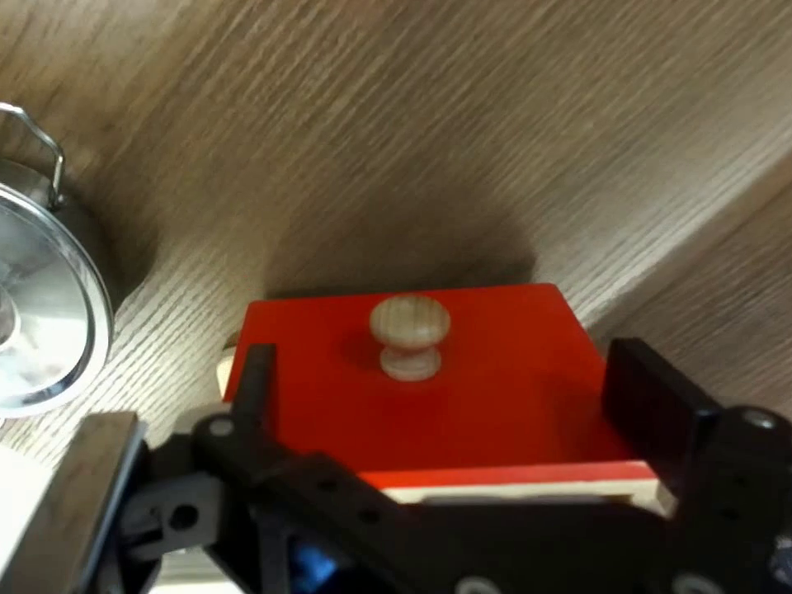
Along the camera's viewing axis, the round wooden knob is 186 mm out.
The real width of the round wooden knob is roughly 21 mm.
